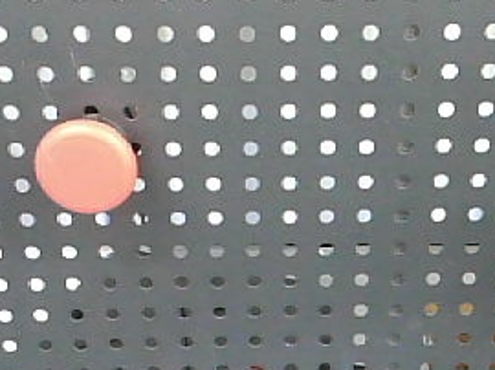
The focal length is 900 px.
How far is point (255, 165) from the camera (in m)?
0.372
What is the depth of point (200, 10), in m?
0.343
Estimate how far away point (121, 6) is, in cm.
34.2
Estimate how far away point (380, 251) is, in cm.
39.0
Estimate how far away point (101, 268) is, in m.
0.391
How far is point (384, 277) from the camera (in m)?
0.397
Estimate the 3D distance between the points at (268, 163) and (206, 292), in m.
0.067
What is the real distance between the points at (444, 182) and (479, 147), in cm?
2.1
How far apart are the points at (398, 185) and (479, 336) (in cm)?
8.3
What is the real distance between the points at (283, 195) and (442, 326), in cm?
9.6
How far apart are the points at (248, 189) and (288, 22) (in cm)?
7.1
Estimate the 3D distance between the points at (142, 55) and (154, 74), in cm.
0.8
